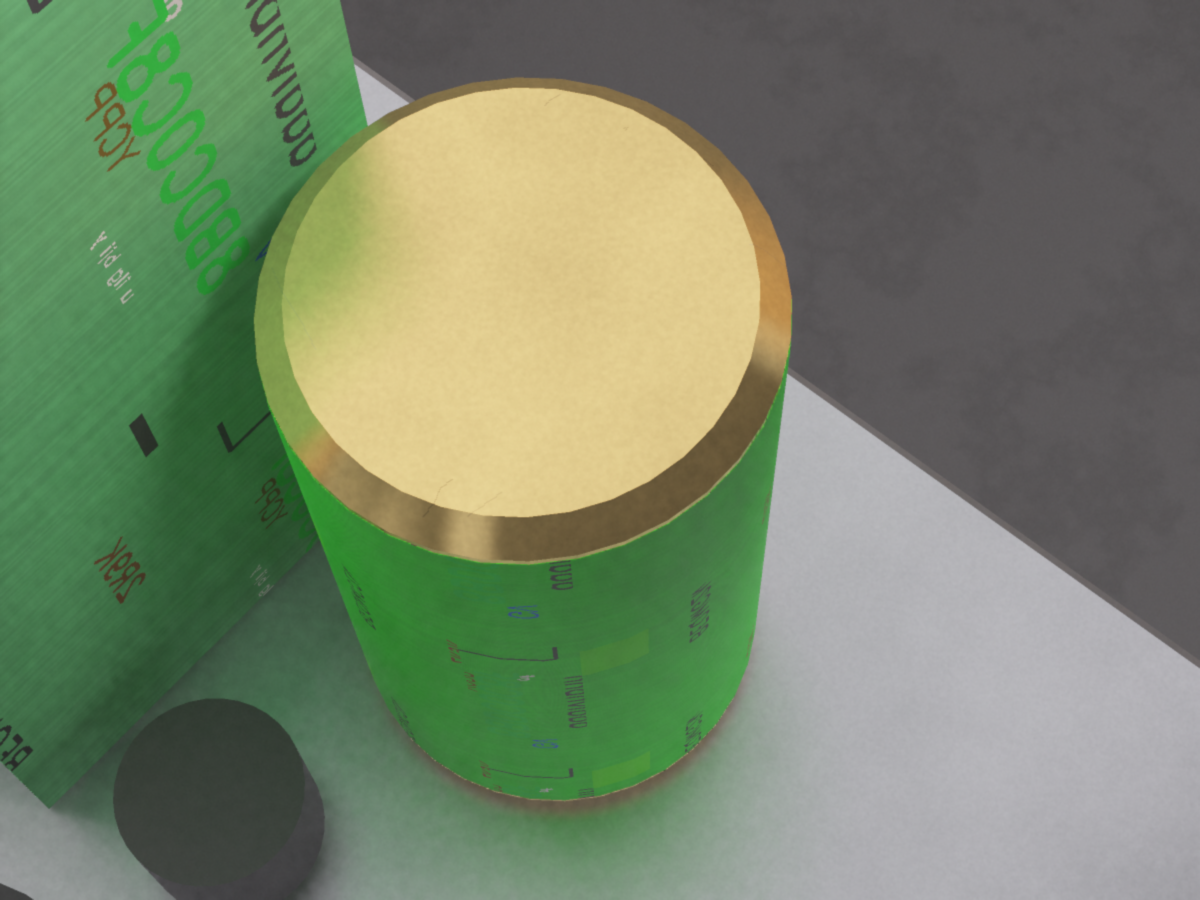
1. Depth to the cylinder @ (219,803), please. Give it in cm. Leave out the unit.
35.5
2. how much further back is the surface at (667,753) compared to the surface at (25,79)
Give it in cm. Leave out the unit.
12.4
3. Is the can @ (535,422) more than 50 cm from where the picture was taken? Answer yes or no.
no
